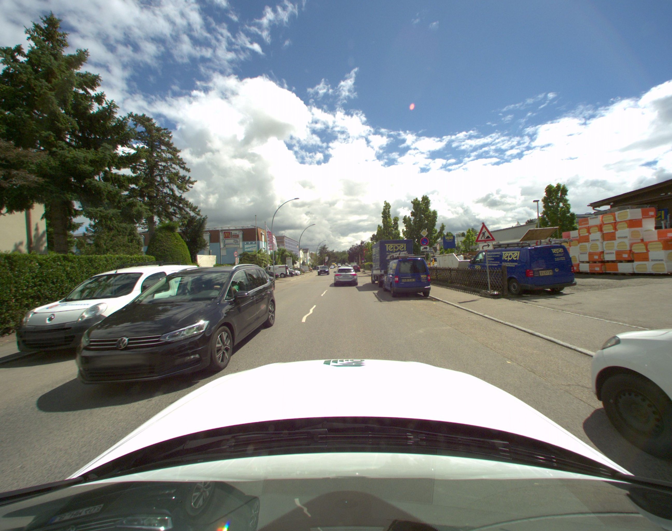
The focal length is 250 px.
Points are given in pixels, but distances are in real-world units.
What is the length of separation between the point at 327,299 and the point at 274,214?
22.3m

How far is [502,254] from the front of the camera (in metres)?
11.1

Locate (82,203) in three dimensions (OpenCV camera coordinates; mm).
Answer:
(-10523, -2454, 10260)

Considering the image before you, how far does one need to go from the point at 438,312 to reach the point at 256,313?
544 centimetres

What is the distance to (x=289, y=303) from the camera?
10.6m

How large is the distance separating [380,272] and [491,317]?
932 cm

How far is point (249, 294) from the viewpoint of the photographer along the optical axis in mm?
5171

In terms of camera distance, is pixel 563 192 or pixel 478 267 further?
pixel 563 192

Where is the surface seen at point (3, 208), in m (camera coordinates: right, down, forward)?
(-12.51, -2.04, 9.33)

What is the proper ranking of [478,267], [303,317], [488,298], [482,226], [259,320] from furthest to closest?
[478,267], [482,226], [488,298], [303,317], [259,320]

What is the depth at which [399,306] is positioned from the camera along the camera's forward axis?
906cm

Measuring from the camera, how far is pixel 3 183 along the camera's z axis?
736 centimetres

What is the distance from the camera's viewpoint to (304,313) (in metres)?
8.25

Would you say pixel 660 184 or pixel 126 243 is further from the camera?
pixel 126 243

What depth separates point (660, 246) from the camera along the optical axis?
36.3 feet

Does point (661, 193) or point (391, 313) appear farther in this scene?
point (661, 193)

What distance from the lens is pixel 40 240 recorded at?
48.9 feet

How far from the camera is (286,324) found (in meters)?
6.80

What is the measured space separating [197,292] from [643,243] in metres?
18.3

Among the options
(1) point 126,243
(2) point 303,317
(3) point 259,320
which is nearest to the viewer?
(3) point 259,320

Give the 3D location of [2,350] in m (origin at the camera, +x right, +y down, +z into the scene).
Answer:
(-7.39, 1.87, 5.50)

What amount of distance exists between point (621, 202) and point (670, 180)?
2880 millimetres

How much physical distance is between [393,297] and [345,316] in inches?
188
